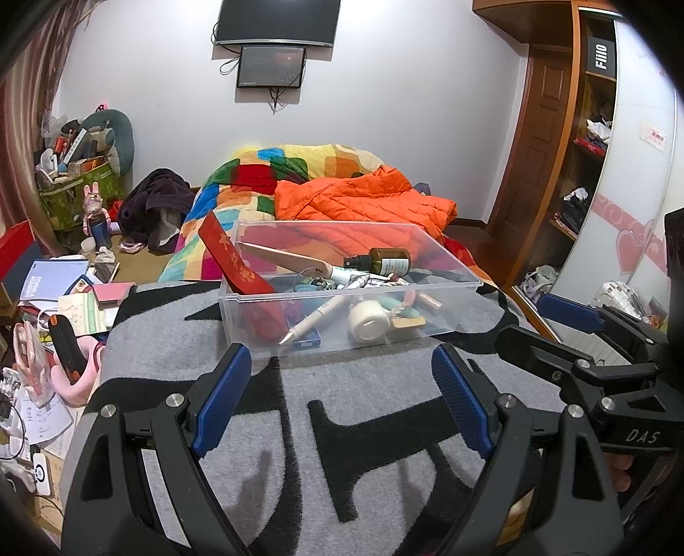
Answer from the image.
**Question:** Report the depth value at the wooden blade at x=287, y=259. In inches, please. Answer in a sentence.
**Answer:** The depth is 12.4in.

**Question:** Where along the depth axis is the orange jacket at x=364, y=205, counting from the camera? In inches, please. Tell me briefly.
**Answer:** About 25.6in.

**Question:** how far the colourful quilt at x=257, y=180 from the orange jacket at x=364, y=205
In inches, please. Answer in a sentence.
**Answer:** It's about 15.3in.

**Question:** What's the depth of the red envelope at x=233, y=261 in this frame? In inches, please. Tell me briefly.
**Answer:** Approximately 8.5in.

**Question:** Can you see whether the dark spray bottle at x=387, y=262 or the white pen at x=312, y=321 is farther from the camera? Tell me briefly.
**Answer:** Farther: the dark spray bottle

